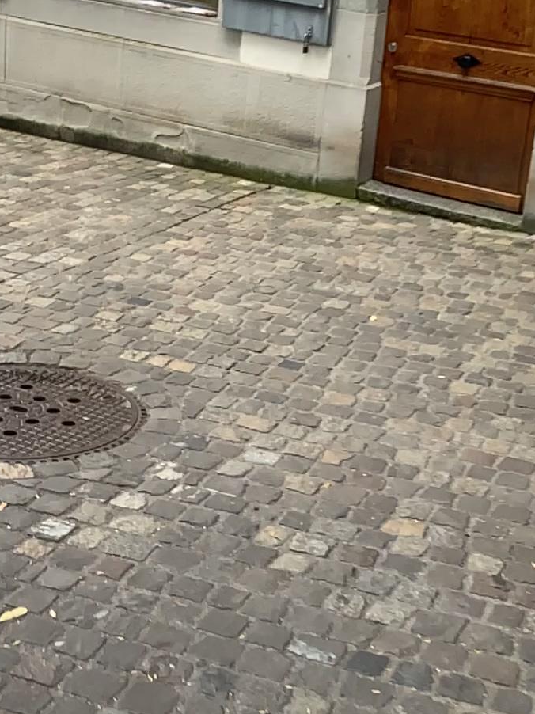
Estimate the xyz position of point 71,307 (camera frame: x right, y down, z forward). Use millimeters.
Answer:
(-702, -177, 4549)

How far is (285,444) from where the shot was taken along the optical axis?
360 cm

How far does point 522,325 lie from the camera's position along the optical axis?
15.7 feet

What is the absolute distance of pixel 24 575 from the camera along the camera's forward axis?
279 cm

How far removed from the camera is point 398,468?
138 inches

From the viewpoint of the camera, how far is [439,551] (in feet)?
10.00

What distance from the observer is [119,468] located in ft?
11.1

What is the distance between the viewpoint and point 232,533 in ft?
10.1

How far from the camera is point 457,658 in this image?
261cm

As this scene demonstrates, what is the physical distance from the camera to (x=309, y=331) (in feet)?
14.8
